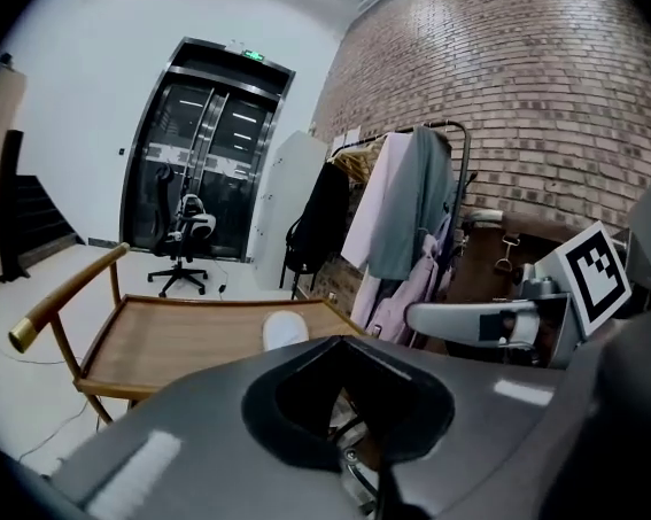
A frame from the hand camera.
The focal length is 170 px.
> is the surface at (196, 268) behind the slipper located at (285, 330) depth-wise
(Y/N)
Y
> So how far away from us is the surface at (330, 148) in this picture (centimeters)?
Approximately 179.7cm.
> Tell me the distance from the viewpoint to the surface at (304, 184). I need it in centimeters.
Approximately 180.3cm.
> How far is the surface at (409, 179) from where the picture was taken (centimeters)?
It's roughly 43.8cm from the lens.
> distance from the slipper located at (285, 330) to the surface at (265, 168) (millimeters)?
Approximately 2649mm.
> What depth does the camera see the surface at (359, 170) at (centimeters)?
Its depth is about 109.1cm.
